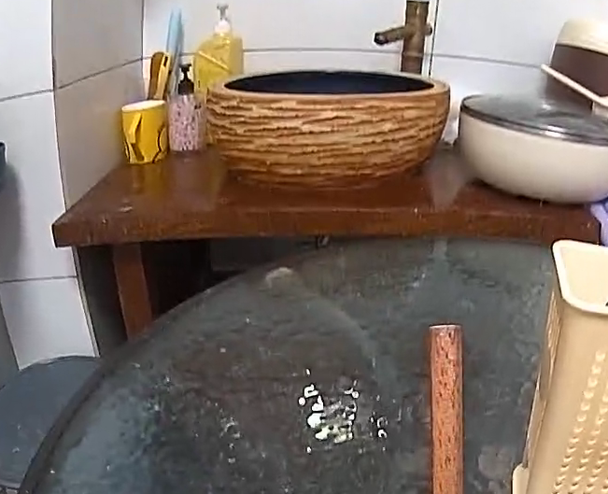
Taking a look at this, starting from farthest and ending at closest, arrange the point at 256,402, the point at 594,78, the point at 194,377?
the point at 594,78
the point at 194,377
the point at 256,402

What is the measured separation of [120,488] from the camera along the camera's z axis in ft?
1.09

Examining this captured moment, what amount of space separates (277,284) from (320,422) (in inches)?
8.61

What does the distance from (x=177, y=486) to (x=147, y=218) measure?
1.682 ft

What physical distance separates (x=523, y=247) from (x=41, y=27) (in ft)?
2.45

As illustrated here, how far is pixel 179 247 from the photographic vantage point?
0.97 meters

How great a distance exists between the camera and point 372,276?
59.2 cm

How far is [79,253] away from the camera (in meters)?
0.89

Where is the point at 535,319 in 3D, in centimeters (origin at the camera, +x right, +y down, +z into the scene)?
(21.7, 6.5, 50.6)

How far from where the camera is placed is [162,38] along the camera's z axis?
113.6 centimetres

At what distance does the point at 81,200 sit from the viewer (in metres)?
0.88

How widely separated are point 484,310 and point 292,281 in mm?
195

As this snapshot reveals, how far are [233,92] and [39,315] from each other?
0.49 m

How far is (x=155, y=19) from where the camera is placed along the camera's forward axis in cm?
112.0

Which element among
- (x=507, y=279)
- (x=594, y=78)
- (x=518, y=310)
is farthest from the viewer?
(x=594, y=78)

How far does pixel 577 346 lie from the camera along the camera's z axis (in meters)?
0.22

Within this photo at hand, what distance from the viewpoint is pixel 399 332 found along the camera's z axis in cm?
48.9

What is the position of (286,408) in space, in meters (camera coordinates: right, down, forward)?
(-0.015, 0.114, 0.401)

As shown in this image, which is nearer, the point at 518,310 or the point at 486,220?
the point at 518,310

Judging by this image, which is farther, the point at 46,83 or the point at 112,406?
the point at 46,83

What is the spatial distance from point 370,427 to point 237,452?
0.09 meters

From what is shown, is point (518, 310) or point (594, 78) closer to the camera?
point (518, 310)

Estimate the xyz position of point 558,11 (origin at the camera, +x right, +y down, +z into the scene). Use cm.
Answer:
(49.5, -52.9, 106.8)
